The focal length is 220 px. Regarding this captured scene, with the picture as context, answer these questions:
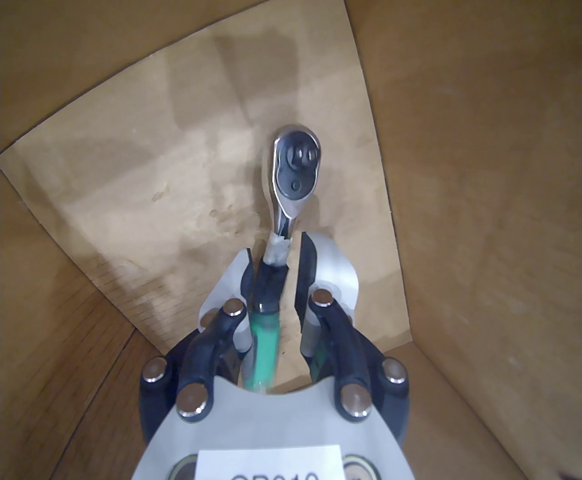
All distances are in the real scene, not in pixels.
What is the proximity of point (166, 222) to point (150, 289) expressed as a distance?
0.055 meters

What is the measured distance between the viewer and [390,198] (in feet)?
0.530

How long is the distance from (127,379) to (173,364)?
11.7cm

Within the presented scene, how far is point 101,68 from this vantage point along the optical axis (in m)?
0.099

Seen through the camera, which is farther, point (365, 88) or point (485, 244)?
point (365, 88)

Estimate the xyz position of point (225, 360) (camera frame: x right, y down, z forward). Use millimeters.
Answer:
(-21, 43, 73)

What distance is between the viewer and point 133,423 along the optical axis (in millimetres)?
131

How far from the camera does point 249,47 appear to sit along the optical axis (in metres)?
0.118

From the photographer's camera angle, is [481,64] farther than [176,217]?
No

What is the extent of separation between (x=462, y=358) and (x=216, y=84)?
0.247 m

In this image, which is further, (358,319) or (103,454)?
(358,319)

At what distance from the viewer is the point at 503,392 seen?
123mm

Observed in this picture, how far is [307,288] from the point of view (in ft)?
0.322

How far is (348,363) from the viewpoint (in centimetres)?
6.4

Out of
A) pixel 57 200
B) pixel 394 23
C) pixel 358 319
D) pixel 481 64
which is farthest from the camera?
pixel 358 319

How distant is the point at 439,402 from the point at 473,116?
0.230 m

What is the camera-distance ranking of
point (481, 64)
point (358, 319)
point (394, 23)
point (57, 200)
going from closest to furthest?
point (481, 64)
point (394, 23)
point (57, 200)
point (358, 319)

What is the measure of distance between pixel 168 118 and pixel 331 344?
142mm

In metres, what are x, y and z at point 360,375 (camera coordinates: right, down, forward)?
(0.021, 0.041, 0.062)

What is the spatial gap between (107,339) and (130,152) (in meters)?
0.123

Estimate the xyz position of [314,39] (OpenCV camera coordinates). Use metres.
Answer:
(0.015, -0.110, 0.121)

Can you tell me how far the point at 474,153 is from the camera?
8.6 cm

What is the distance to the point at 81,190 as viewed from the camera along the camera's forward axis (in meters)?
0.129
